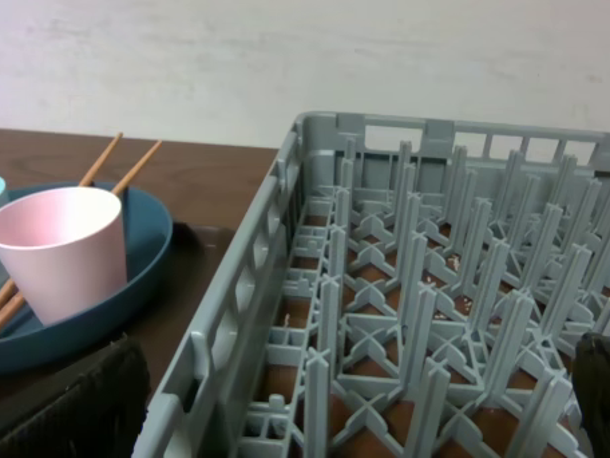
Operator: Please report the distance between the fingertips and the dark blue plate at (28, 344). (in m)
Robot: ~0.245 metres
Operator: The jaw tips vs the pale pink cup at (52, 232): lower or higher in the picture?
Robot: lower
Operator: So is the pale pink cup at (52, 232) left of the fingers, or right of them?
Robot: left
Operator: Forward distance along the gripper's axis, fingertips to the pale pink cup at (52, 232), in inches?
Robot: ~7.7 inches
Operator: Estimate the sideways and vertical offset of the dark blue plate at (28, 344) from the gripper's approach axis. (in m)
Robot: 0.187 metres left / 0.100 metres down
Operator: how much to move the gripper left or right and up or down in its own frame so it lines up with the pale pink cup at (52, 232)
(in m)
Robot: 0.211 metres left / 0.066 metres down
